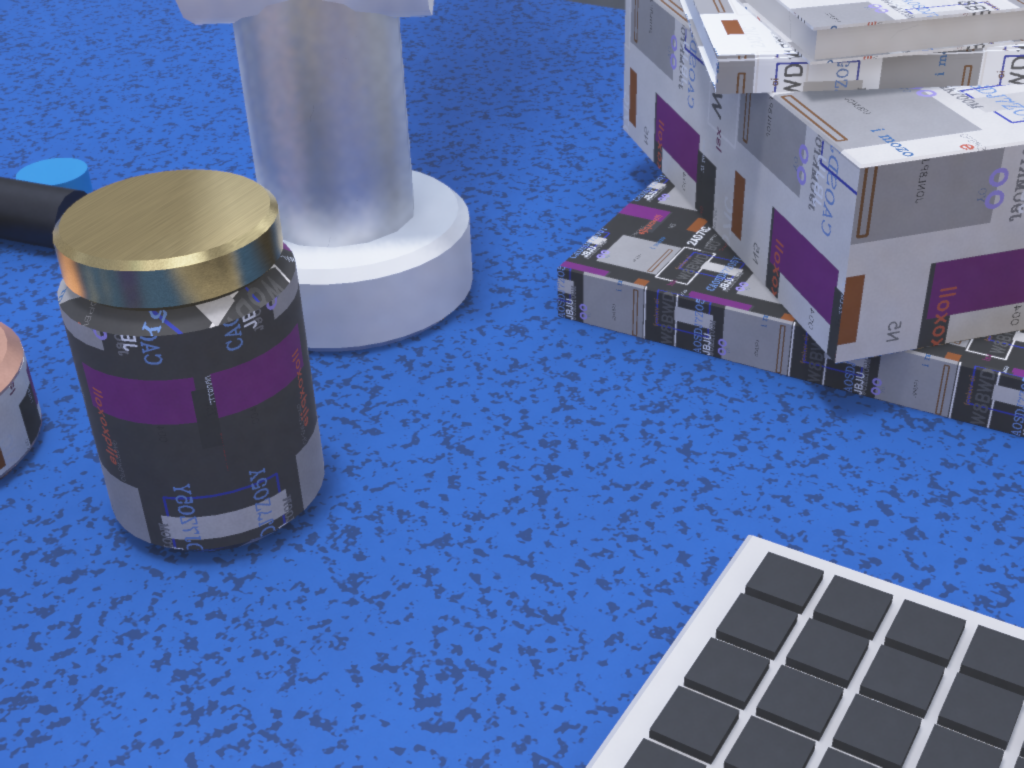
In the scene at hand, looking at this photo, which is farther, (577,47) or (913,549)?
(577,47)

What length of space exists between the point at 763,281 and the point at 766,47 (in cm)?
8.3

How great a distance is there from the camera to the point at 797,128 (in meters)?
0.42

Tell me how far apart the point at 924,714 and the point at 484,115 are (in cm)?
44.3

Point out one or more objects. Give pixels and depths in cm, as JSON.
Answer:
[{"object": "jar", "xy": [191, 356], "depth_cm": 34.2}]

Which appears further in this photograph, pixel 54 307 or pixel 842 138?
pixel 54 307

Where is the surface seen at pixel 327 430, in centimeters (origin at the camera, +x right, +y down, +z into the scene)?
(-6.3, 1.6, 43.6)

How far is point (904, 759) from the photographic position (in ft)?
0.96

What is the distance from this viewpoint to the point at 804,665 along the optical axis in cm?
31.7

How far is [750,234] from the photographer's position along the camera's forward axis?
46.8cm

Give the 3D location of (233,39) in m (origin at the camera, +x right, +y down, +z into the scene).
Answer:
(-0.172, -0.213, 0.789)

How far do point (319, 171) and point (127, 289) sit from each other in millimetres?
139

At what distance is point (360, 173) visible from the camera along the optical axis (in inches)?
18.15

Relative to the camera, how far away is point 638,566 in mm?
374

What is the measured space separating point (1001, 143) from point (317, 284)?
233 millimetres

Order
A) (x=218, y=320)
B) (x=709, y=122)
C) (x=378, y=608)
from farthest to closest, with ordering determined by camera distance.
(x=709, y=122)
(x=378, y=608)
(x=218, y=320)

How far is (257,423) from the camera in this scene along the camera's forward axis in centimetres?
36.2

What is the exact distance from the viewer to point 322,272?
0.46 meters
